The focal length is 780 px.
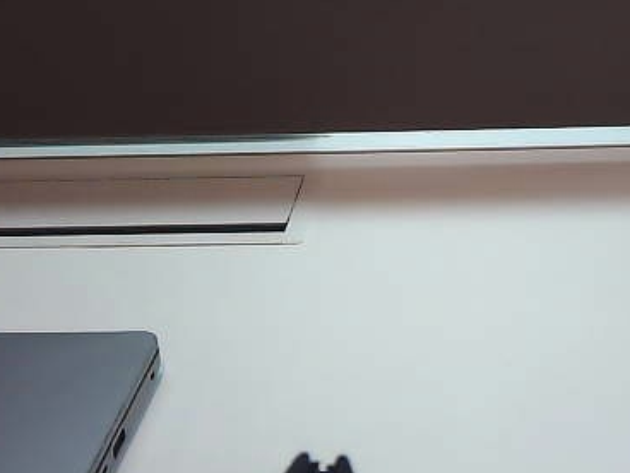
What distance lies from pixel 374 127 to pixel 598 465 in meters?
0.356

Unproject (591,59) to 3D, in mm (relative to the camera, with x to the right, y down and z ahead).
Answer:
(208, -133, 562)

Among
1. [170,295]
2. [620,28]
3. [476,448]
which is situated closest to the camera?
[476,448]

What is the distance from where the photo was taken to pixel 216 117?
2.077 ft

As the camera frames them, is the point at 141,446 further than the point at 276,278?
No

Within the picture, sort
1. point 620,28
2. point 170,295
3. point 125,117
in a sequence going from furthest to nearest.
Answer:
point 125,117 > point 620,28 > point 170,295

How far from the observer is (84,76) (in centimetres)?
62.8

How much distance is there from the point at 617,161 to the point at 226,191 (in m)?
0.305

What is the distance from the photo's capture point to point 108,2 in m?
0.590

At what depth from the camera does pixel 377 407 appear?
368 mm

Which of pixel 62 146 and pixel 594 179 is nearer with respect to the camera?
pixel 594 179

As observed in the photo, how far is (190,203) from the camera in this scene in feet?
1.915

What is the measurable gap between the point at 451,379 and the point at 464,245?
0.437 ft

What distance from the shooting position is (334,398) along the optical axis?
378 mm

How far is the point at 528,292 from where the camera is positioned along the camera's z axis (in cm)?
44.1

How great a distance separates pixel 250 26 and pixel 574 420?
1.236 feet

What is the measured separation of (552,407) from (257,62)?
0.359 m

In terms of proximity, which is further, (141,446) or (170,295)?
(170,295)

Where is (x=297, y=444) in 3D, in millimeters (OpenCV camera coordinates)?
(-7, 91, 352)

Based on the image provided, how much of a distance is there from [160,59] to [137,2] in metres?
0.045

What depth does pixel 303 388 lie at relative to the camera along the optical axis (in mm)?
386

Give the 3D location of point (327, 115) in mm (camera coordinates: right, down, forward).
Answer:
(10, -96, 619)

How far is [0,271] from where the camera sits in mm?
516
